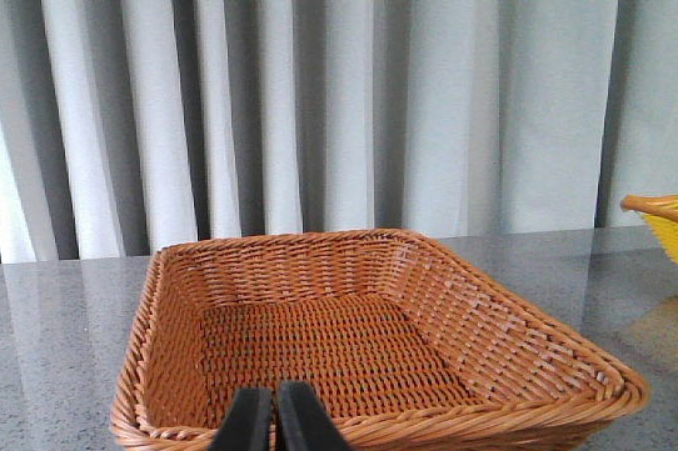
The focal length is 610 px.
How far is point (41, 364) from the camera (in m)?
0.47
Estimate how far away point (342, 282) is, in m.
0.56
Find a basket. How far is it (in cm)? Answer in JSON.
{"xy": [459, 390], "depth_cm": 38.5}
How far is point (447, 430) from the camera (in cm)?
24.6
